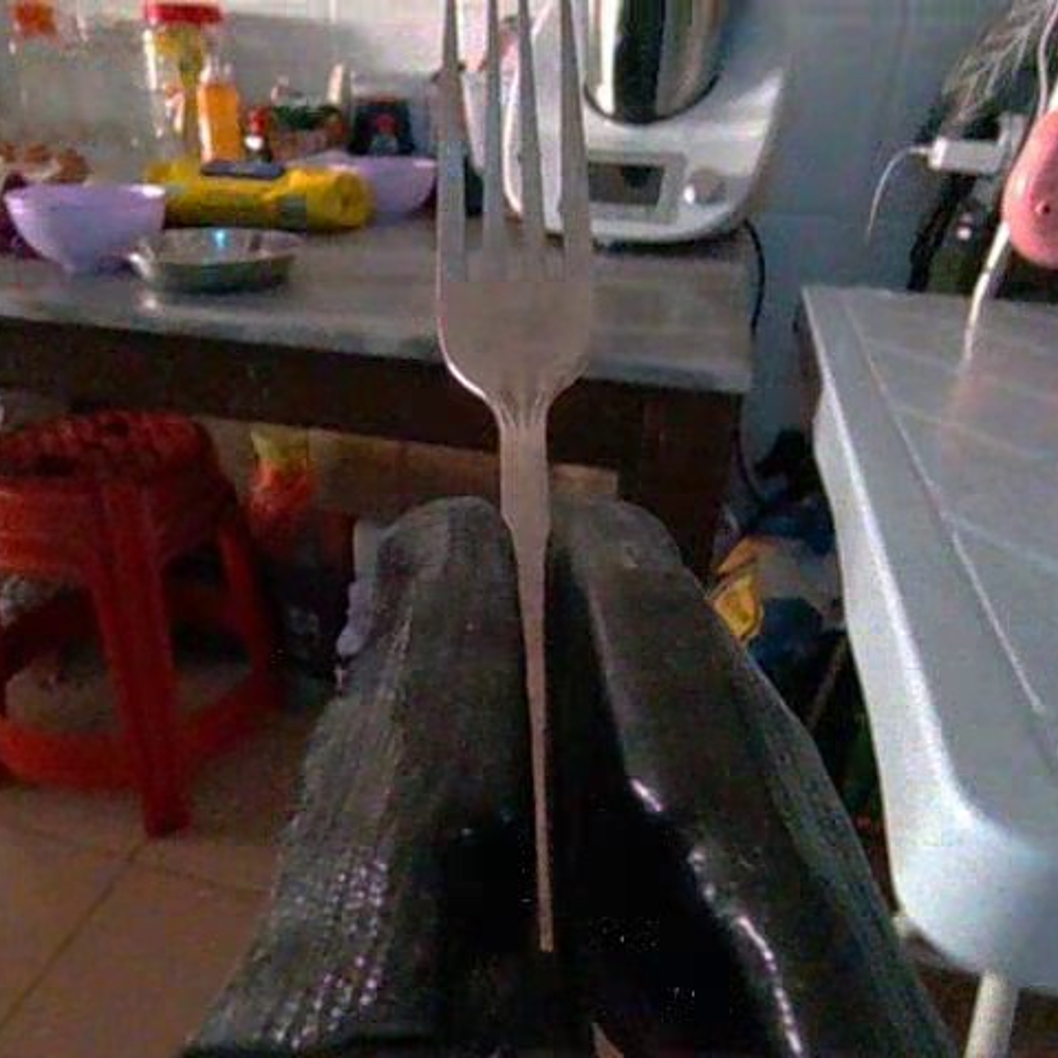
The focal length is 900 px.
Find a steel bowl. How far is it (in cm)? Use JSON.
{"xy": [190, 265], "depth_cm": 71.9}
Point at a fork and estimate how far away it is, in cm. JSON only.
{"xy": [514, 298], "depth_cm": 12.5}
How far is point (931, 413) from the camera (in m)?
0.51
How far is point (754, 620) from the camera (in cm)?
90.3
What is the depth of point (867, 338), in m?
0.67
